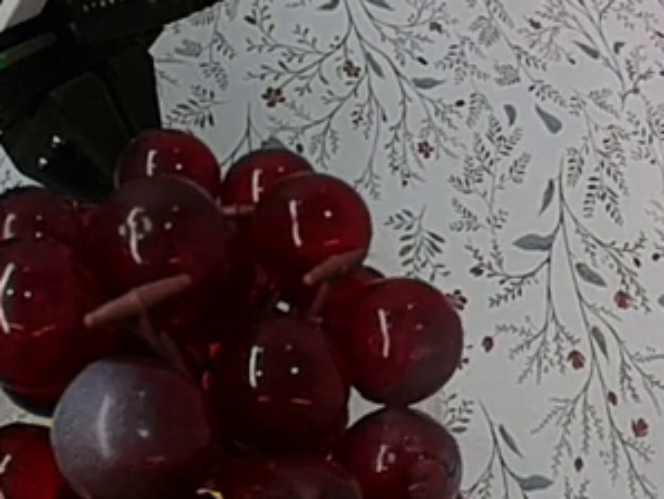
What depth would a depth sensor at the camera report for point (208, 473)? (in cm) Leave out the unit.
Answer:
9.4
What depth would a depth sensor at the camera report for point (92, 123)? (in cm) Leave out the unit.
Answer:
25.9
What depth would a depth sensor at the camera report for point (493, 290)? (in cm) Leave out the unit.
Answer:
55.4
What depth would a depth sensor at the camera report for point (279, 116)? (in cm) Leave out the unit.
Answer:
57.0
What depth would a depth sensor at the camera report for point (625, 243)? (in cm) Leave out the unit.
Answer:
60.9
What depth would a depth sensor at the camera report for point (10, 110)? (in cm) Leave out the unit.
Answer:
24.0
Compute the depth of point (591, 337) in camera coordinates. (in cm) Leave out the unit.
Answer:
55.9
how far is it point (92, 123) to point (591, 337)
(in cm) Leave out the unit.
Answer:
42.8
